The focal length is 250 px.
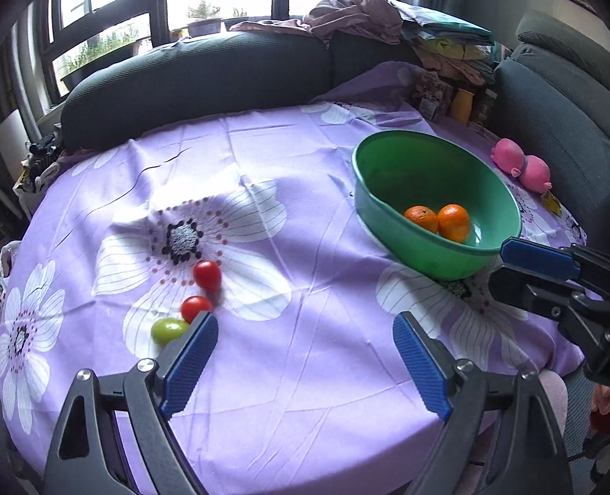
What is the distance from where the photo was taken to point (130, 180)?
12.79 inches

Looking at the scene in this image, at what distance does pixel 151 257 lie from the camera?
0.233m

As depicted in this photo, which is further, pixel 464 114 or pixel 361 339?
pixel 464 114

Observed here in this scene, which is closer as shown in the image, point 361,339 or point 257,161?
point 361,339

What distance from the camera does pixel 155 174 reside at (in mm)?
309

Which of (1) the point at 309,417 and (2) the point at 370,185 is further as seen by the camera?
(2) the point at 370,185

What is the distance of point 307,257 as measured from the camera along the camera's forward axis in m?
0.233

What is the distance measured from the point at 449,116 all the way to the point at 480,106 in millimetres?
118

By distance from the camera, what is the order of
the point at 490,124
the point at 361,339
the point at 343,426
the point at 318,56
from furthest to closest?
the point at 490,124 → the point at 318,56 → the point at 361,339 → the point at 343,426

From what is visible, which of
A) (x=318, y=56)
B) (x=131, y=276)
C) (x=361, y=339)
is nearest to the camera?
(x=361, y=339)

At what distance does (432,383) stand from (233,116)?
1.802ft

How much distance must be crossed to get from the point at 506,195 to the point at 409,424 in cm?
26.8

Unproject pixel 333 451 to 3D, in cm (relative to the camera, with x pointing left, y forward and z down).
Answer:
(-1.7, 11.7, 13.0)

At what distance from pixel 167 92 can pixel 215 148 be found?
26.5 centimetres

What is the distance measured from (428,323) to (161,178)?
36.9 cm

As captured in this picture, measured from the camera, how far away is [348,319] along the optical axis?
0.637ft

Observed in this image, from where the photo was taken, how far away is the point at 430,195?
1.014ft

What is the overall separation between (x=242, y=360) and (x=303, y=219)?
146mm

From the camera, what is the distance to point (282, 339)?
193 mm

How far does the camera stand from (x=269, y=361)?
0.591ft

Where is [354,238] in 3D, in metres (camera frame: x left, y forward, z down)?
(-0.045, 0.222, -0.008)

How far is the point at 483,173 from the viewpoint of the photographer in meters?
0.253

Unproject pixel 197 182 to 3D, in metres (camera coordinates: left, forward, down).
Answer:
(0.140, 0.294, -0.085)
